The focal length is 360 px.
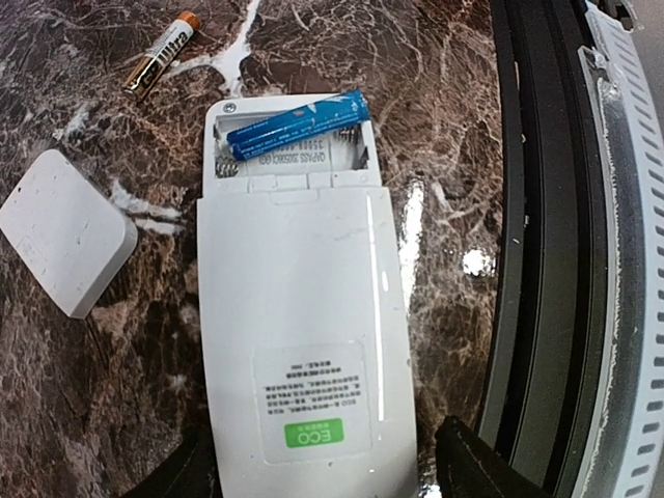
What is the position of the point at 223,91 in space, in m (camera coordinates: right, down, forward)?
(-0.037, -0.058, 0.119)

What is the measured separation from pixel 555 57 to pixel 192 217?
192 mm

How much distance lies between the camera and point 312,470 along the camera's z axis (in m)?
0.080

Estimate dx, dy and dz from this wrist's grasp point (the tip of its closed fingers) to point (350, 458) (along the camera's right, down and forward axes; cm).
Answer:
(0.5, 0.0, -1.1)

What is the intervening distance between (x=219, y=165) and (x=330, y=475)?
0.093 meters

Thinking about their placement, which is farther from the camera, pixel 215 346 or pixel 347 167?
pixel 347 167

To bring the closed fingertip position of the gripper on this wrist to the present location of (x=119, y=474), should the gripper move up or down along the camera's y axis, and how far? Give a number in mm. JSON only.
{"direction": "down", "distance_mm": 21}

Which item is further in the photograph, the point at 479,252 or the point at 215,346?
the point at 479,252

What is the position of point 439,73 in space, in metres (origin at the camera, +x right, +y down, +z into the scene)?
(0.048, -0.073, 0.130)

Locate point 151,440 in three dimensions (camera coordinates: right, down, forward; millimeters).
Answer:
(-55, 60, 93)

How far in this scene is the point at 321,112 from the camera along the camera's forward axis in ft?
0.330

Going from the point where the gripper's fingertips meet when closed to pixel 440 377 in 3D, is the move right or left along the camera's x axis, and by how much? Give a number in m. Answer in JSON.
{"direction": "right", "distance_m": 0.035}

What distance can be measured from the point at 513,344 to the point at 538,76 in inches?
4.98

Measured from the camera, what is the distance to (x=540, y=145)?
128mm

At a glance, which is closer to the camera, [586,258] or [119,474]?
[119,474]

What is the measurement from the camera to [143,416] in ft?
0.311

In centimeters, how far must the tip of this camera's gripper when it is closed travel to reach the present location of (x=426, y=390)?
3.4

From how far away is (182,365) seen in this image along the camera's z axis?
3.91 inches

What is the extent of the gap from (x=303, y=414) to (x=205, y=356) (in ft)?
0.094

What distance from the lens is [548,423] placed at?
0.345 feet

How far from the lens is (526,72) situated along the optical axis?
0.452 ft

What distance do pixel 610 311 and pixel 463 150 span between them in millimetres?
94

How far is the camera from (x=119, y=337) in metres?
0.099

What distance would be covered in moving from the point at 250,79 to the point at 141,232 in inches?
2.68

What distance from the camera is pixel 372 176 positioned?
99 millimetres
